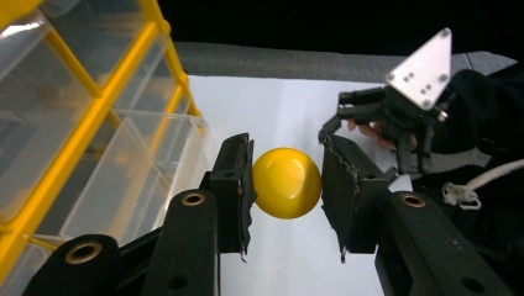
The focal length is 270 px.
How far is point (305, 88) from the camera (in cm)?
53.3
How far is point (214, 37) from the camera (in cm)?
155.4
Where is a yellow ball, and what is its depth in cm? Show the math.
Pixel: (286, 174)
Opposite edges: (287, 148), (287, 218)
Apparent size = 218 - 148 = 70 px
Actual size ≈ 2.4 cm
Distance = focal length × actual size / apparent size = 270 × 2.4 / 70 = 9.3 cm
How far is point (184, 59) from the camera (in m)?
1.558
